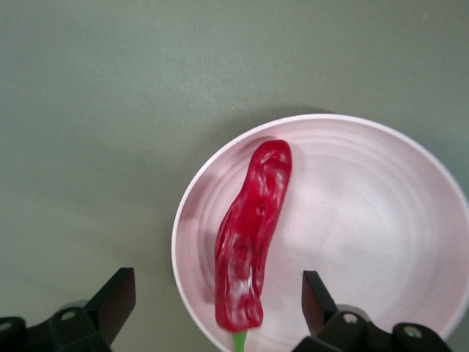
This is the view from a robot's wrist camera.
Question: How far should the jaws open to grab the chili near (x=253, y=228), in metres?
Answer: ~0.034 metres

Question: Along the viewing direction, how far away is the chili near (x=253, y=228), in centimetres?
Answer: ~18.1 centimetres

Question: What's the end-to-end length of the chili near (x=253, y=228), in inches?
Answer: ~5.0 inches

